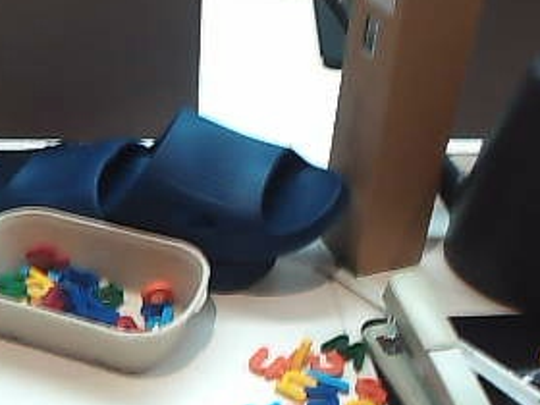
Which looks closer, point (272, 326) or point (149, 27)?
point (272, 326)

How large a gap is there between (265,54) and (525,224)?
0.492m

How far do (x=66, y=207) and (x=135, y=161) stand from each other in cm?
7.0

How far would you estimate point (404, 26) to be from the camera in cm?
60.7

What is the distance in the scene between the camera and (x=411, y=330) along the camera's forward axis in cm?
59.0

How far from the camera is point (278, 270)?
719 mm

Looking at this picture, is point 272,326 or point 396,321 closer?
point 396,321

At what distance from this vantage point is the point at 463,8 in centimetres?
61.5

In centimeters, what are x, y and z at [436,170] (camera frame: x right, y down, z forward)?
(12.8, -2.5, 69.2)

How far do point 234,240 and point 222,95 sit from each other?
360 mm

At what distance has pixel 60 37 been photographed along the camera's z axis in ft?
2.517

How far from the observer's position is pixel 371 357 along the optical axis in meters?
0.638

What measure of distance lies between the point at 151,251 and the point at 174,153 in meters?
0.077

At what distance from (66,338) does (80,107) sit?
281 mm

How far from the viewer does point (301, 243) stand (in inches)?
25.93

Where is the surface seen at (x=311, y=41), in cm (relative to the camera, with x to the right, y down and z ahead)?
(5.2, -20.5, 112.2)

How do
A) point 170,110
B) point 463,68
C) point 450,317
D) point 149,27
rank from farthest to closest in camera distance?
point 170,110
point 149,27
point 450,317
point 463,68

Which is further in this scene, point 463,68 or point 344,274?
point 344,274

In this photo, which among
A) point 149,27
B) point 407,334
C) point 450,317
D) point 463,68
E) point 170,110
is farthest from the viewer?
point 170,110

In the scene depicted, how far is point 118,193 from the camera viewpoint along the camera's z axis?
682 mm

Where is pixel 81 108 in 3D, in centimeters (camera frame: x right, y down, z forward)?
(-17.6, -8.8, 81.0)

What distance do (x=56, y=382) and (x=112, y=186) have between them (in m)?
0.177

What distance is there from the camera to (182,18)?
77.3 centimetres
